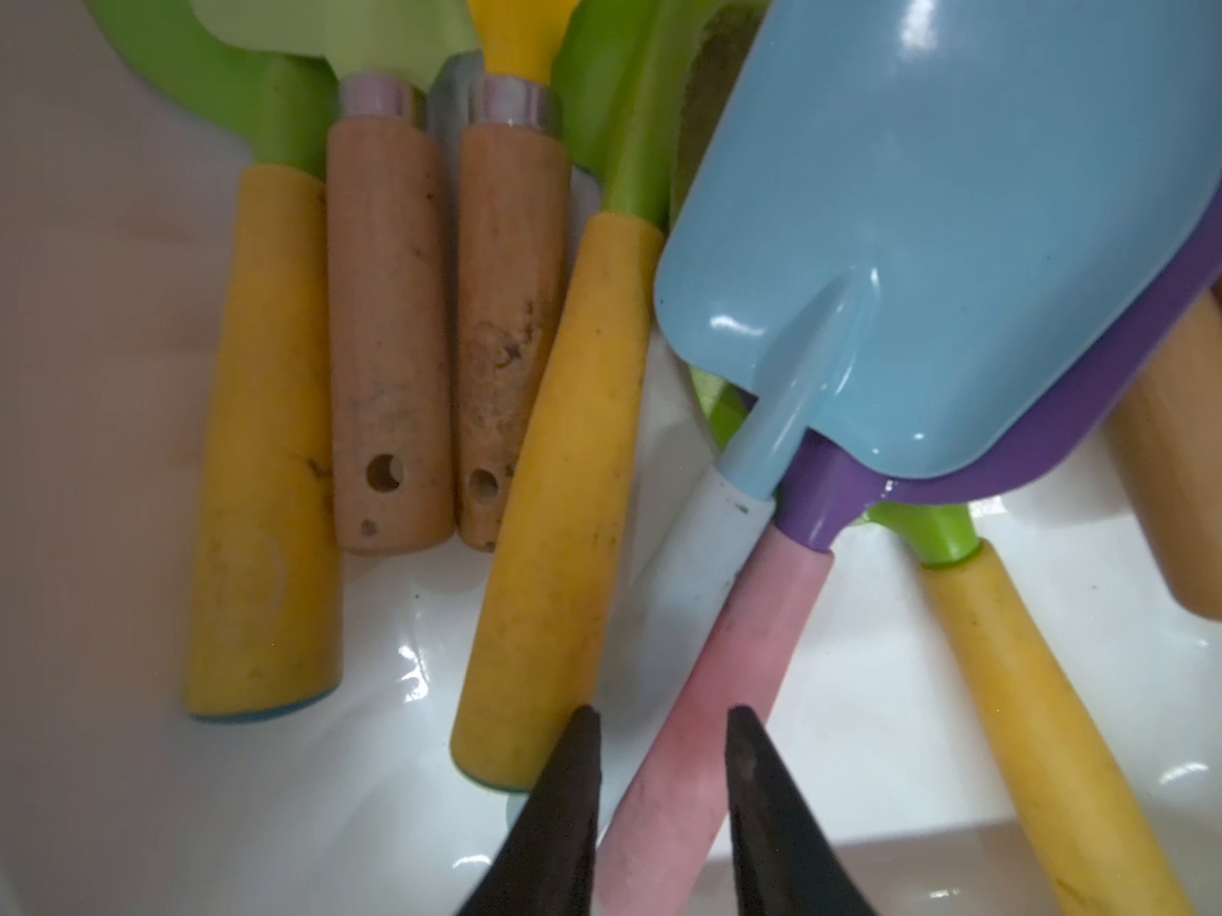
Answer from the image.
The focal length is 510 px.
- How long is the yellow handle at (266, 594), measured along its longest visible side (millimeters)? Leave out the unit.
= 99
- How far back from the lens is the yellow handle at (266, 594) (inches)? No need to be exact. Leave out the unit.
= 4
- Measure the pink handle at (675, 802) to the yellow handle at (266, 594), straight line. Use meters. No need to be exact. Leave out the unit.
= 0.09
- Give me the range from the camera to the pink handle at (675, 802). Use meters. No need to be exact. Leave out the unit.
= 0.11
